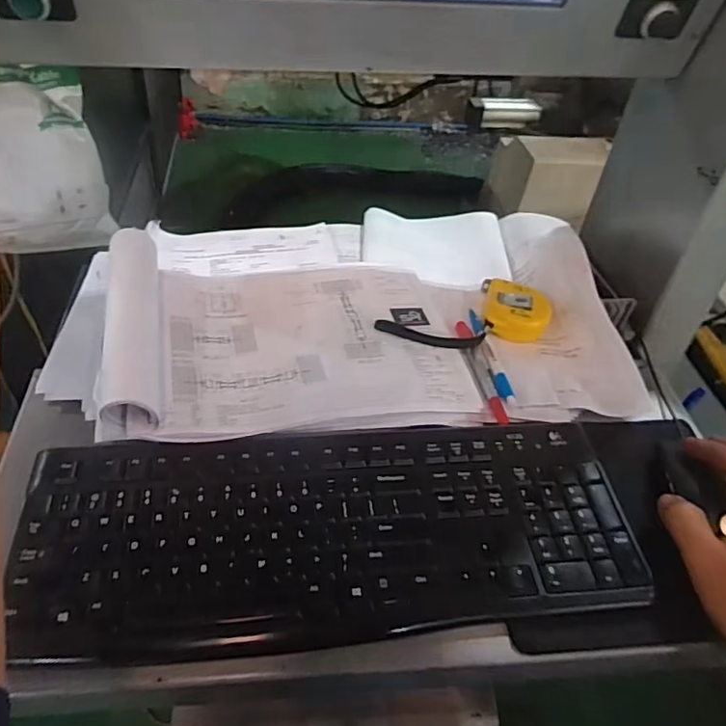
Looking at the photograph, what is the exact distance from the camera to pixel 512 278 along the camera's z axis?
64.7 centimetres

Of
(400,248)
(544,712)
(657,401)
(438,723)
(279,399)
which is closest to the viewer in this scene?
(279,399)

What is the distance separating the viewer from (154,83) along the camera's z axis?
224.4 centimetres

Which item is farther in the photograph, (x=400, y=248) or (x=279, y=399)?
(x=400, y=248)

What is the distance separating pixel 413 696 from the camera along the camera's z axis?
1.208m

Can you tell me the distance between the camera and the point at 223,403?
0.443 m

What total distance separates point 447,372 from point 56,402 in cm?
34.5

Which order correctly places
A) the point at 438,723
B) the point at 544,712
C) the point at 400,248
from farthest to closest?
1. the point at 544,712
2. the point at 438,723
3. the point at 400,248

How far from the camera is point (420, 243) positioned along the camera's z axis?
25.80 inches

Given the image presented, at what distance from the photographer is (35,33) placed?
1.321 ft

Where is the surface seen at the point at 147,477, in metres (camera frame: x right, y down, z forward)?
(-0.162, 0.085, 0.409)

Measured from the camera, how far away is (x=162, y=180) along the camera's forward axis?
244.7 centimetres

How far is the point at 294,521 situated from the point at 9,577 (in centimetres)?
19.1

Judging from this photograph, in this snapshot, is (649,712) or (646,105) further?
(649,712)

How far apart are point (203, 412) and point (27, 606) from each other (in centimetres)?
16.9

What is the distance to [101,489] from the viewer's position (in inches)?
15.70

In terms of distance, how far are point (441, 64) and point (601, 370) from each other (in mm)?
321

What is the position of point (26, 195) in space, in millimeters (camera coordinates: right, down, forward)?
(-412, -205, 646)

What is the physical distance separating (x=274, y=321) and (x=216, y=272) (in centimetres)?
10.5

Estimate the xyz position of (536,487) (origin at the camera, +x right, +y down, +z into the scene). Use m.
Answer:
(0.131, 0.094, 0.439)

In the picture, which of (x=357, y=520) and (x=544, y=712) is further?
(x=544, y=712)

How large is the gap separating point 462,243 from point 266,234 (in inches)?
9.12

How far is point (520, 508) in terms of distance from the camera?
42.6cm
